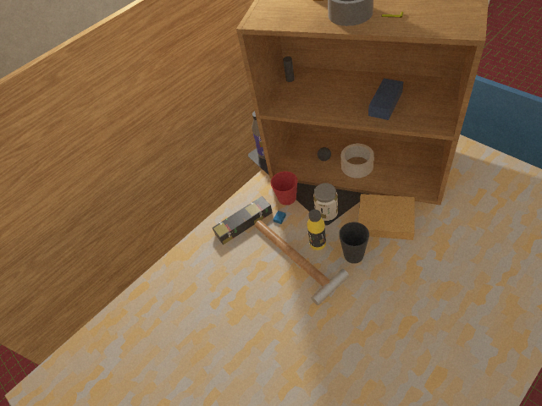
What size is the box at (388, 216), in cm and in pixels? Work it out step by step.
True span: about 14.3 cm
Opposite edges: (359, 215), (414, 218)
Apparent span = sqrt((414 - 359)^2 + (218 - 215)^2) = 55 px
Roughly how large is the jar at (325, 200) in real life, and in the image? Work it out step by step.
True span: about 10.6 cm
Opposite edges: (325, 183), (325, 220)
Apparent span = 220 - 183 = 37 px
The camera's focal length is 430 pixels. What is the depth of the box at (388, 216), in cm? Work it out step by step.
Distance from the camera = focal length * true span / apparent span = 430 * 14.3 / 55 = 111.8 cm
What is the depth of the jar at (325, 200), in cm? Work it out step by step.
Distance from the camera = focal length * true span / apparent span = 430 * 10.6 / 37 = 123.2 cm
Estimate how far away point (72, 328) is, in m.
1.557
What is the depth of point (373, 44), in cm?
111.6
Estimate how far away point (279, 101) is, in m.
1.164
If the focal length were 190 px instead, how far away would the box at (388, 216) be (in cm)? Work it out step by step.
Distance from the camera = focal length * true span / apparent span = 190 * 14.3 / 55 = 49.4 cm
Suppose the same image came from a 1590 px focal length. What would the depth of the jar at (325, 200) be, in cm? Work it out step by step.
Distance from the camera = focal length * true span / apparent span = 1590 * 10.6 / 37 = 455.5 cm
